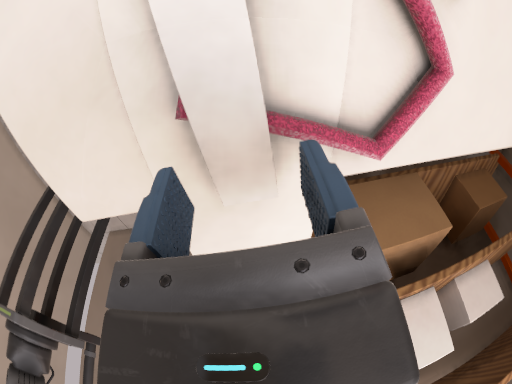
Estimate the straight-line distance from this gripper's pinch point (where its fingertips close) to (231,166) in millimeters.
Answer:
37

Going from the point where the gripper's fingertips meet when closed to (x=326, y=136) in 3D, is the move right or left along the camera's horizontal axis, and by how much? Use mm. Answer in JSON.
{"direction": "right", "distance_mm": 62}

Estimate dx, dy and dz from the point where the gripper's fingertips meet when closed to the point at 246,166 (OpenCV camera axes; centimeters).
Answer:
(0.2, -1.1, 3.5)

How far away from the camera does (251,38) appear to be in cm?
10.1

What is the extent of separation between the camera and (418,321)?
16.55 inches

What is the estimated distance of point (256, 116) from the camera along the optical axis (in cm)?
13.7

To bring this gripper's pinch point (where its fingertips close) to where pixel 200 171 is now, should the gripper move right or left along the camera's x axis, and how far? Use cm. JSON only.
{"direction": "left", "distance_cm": 4.1}

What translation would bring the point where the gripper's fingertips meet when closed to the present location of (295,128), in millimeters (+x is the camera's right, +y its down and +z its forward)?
(37, -36, 20)

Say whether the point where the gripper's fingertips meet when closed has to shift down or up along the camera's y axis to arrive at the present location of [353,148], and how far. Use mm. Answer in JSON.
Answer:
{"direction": "up", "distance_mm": 26}

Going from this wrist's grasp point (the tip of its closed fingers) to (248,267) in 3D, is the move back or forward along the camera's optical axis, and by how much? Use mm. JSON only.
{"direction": "back", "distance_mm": 67}

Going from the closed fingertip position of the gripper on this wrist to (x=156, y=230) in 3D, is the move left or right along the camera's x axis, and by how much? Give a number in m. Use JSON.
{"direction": "left", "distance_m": 0.035}

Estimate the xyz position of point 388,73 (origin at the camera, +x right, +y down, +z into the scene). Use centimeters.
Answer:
(10.7, -9.6, 13.9)

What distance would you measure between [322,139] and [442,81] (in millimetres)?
119

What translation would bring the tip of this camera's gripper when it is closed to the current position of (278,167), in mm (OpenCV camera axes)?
(30, -14, 70)

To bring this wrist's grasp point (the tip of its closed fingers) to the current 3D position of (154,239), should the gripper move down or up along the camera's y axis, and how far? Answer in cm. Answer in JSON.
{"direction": "down", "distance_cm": 2.9}

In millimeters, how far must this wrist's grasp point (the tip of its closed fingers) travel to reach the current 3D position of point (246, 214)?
119

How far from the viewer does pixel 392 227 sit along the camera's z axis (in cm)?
60.0

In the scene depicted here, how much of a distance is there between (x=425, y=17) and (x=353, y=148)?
121mm

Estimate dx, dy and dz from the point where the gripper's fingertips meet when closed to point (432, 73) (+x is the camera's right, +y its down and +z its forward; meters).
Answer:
(0.153, -0.088, -0.008)
